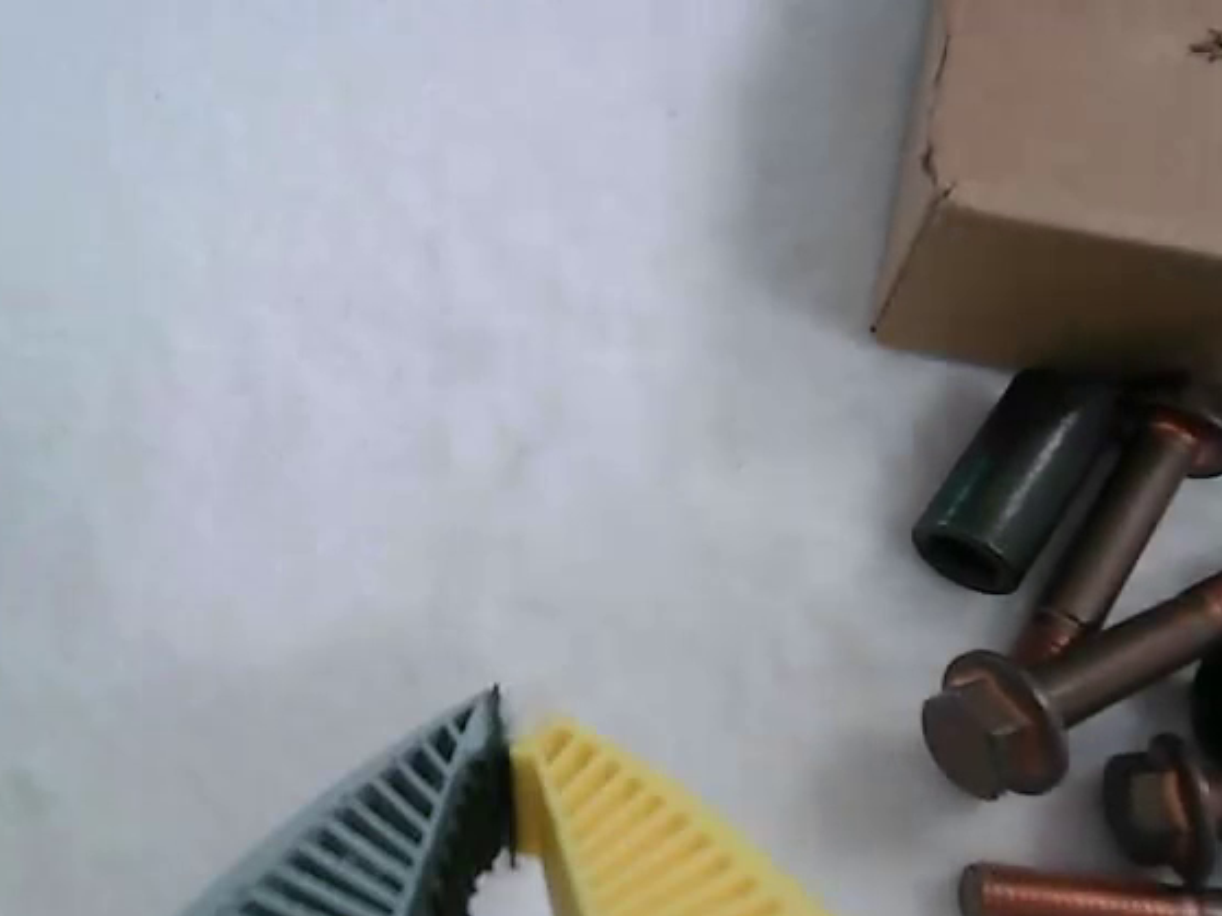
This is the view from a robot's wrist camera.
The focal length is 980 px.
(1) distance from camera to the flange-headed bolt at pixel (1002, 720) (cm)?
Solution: Seen from the camera, the flange-headed bolt at pixel (1002, 720) lies at a depth of 13.9 cm.
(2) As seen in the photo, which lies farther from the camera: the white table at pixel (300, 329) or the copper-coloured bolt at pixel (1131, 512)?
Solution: As for the white table at pixel (300, 329) and the copper-coloured bolt at pixel (1131, 512), the farther away is the white table.
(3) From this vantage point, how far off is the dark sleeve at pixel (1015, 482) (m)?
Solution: Seen from the camera, the dark sleeve at pixel (1015, 482) lies at a depth of 0.159 m.
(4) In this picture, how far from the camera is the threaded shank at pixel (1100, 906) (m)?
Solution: From the lens, the threaded shank at pixel (1100, 906) is about 0.142 m away.
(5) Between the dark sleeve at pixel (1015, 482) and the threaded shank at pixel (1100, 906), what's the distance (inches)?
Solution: The distance of the dark sleeve at pixel (1015, 482) from the threaded shank at pixel (1100, 906) is about 2.5 in.
